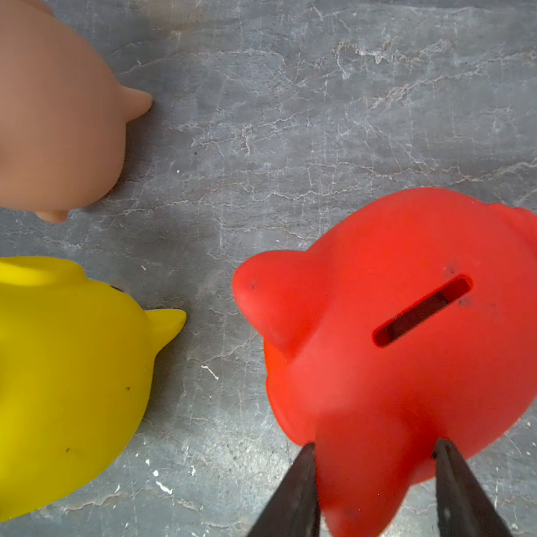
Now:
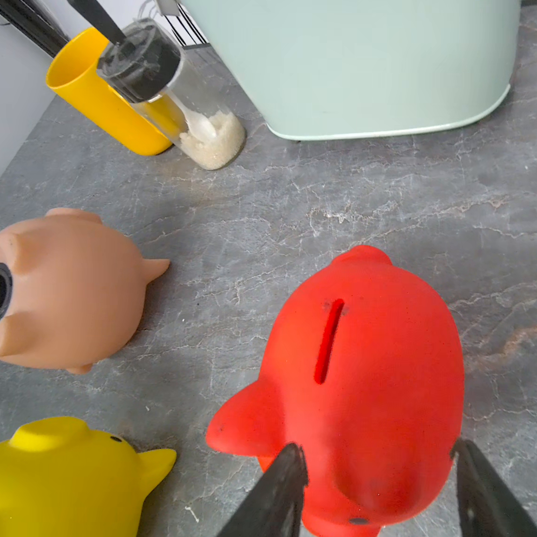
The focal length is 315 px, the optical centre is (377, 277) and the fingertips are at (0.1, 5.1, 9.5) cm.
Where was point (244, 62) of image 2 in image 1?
out of view
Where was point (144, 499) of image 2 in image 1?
[156, 355]
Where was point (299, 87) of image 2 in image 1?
out of view
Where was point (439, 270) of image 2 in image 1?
[499, 127]
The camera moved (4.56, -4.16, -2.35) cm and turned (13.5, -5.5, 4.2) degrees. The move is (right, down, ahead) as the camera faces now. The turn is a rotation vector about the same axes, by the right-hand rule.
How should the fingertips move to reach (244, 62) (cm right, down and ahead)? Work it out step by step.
Match in image 1: out of view, so can't triangulate
Depth by eye ≈ 23.5 cm
Right of the camera ≈ -9.9 cm
Down from the camera ≈ -15.0 cm
From the fingertips = (right, down, depth) - fingertips = (-9.9, -15.0, 23.5) - (0.1, 5.1, 9.5) = (-10.0, -20.1, 14.0) cm
Between the fingers? no
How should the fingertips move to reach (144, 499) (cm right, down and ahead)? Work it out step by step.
Match in image 1: (156, 355)
Lens distortion: small, but non-square pixels can throw off triangulation
Depth by eye ≈ 21.7 cm
Right of the camera ≈ -16.1 cm
Down from the camera ≈ 14.3 cm
From the fingertips = (right, down, depth) - fingertips = (-16.1, 14.3, 21.7) - (0.1, 5.1, 9.5) = (-16.2, 9.2, 12.2) cm
Between the fingers? no
